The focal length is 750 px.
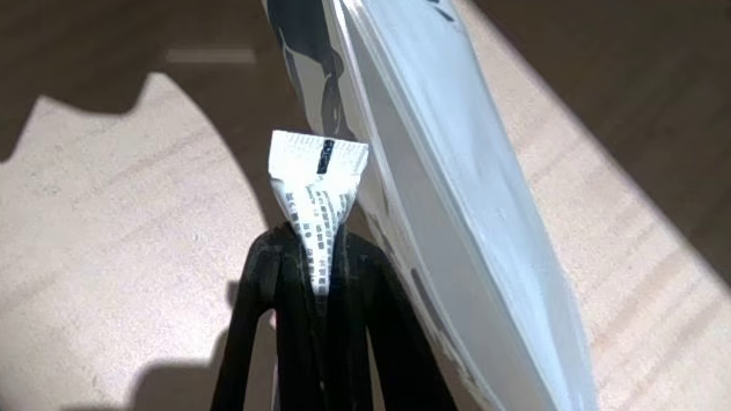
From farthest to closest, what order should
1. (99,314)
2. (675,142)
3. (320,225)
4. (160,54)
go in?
1. (675,142)
2. (160,54)
3. (99,314)
4. (320,225)

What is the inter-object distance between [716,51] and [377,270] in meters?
0.227

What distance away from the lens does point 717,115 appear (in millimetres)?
285

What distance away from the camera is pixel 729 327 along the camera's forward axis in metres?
0.264

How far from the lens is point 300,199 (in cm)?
11.2

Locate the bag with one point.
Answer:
(433, 123)

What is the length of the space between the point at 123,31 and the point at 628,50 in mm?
176

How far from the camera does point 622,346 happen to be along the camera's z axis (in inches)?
10.02

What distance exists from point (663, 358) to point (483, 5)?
134 millimetres

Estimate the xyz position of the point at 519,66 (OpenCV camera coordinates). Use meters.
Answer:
(0.051, -0.047, 0.275)

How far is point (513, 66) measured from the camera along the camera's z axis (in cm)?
27.4

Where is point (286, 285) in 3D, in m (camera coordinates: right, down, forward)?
(-0.012, 0.011, 0.107)

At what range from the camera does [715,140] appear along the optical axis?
282mm

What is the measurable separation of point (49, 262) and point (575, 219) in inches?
6.82

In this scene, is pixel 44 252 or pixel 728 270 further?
pixel 728 270

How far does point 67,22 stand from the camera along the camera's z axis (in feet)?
0.802

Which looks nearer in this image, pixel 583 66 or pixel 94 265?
pixel 94 265

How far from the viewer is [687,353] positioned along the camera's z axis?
0.259 m
